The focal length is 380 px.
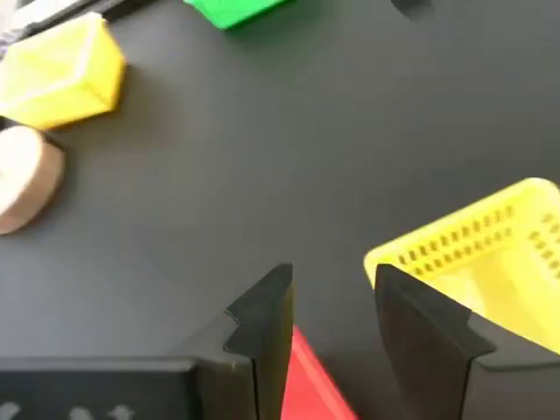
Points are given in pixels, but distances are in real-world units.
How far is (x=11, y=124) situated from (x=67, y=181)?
22.2cm

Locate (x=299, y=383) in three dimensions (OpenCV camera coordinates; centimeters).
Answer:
(1.4, 12.1, 26.2)

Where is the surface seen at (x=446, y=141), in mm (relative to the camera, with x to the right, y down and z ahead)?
(138, -56, 305)

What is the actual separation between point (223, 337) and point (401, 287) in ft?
0.14

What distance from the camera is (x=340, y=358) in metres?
0.27

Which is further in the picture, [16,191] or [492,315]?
[16,191]

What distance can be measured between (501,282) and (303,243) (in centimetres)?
14.9

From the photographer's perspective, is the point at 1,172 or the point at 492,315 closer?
the point at 492,315

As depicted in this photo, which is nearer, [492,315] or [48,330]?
[492,315]

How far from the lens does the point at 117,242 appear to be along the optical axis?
1.322ft

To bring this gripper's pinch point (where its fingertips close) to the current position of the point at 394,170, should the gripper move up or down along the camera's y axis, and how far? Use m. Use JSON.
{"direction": "up", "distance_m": 0.053}

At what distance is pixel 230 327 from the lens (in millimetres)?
68

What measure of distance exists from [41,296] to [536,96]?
510mm

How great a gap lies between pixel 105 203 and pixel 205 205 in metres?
0.14

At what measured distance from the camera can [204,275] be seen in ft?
1.13

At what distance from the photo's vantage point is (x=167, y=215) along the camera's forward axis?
15.39 inches

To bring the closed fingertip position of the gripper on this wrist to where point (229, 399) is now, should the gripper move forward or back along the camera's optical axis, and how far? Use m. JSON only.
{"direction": "back", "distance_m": 0.064}

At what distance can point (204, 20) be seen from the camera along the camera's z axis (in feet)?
1.69

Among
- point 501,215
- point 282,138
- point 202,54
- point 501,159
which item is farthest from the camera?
point 202,54

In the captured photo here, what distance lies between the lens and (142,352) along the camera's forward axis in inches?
13.28

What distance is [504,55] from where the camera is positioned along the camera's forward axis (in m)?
0.32

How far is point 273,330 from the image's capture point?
0.07 meters

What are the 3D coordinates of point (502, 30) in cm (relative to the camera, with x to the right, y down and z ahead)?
(19.9, -16.0, 32.6)

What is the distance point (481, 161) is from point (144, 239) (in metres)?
0.32

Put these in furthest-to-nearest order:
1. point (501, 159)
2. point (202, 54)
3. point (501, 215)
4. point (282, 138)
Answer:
point (202, 54) → point (282, 138) → point (501, 159) → point (501, 215)

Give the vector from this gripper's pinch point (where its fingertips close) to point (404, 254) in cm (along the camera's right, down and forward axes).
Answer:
(5.9, 0.7, 11.7)

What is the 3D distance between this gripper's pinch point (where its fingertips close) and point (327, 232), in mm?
207
